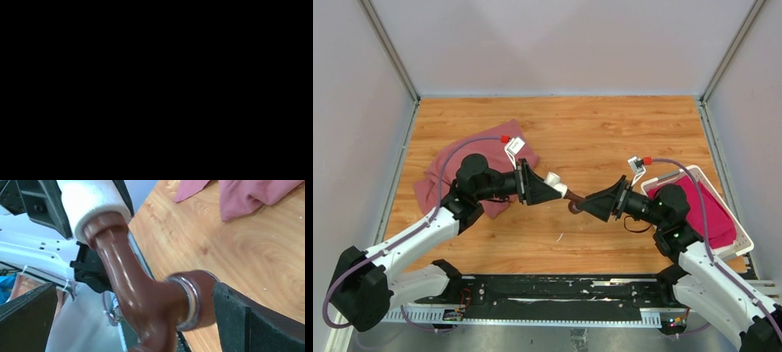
Measured from the fingertips, the tap near (132, 319) is 19 mm away.
